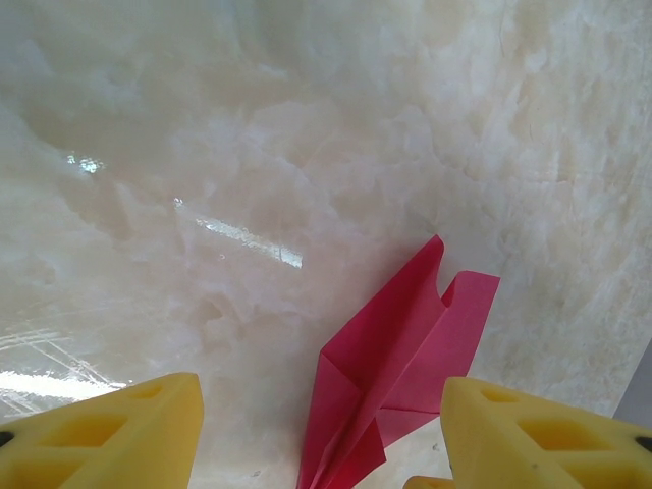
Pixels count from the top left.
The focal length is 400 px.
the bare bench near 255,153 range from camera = 0.17 m
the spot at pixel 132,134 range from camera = 0.15 m
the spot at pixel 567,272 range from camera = 0.39 m
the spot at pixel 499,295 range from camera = 0.33 m
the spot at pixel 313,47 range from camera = 0.18 m
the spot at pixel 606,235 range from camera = 0.42 m
